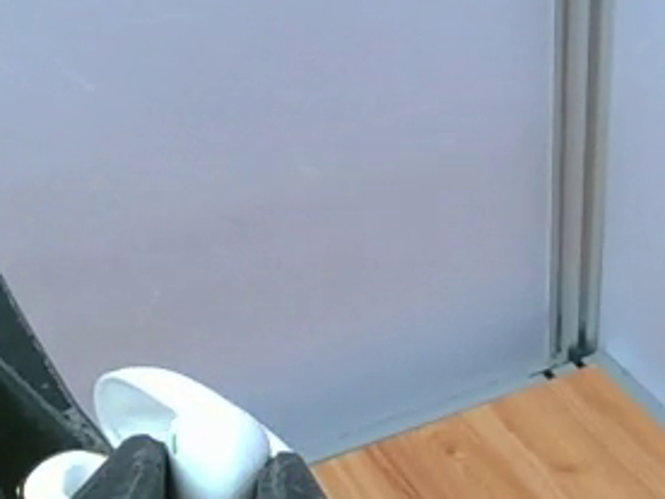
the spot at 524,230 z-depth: 86.8 cm.
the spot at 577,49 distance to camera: 78.9 cm.
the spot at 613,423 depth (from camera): 81.7 cm.
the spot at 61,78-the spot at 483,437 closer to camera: The spot at 61,78.
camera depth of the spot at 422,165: 80.3 cm.
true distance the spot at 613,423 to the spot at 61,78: 48.8 cm.
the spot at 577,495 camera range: 75.3 cm.
